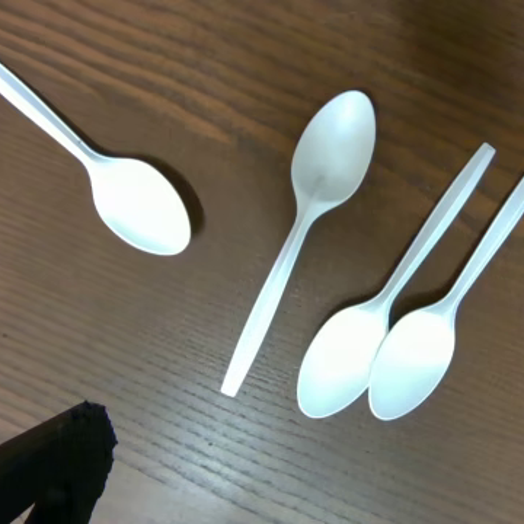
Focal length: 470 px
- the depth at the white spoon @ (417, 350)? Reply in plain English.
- I'd estimate 23.9 cm.
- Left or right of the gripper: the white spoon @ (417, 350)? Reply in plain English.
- Right.
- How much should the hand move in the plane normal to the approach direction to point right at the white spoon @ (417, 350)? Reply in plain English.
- Shift 4.6 cm right and 7.3 cm down.
